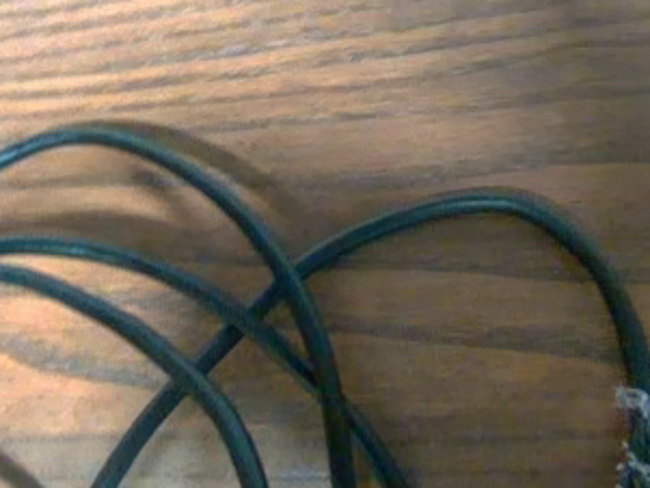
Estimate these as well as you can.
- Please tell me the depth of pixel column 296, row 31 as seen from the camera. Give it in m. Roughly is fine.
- 0.17 m
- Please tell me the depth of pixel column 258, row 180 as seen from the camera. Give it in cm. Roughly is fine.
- 16 cm
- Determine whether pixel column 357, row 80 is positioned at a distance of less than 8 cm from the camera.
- Nope
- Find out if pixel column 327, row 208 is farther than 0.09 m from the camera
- Yep
